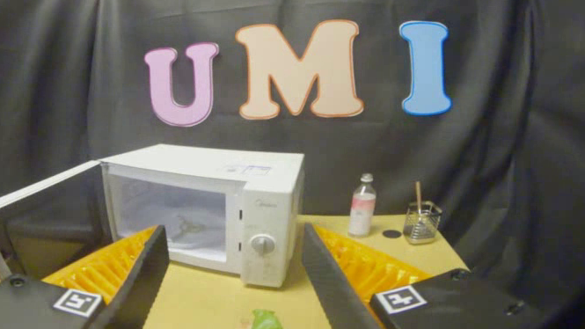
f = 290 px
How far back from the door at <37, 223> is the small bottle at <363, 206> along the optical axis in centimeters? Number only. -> 38.7
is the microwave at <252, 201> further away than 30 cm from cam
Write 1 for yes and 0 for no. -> 1
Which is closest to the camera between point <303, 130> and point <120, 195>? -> point <120, 195>
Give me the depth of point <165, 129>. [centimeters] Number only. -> 83.3
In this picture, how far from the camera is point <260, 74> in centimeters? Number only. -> 74.3
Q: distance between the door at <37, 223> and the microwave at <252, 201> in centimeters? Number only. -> 34.5
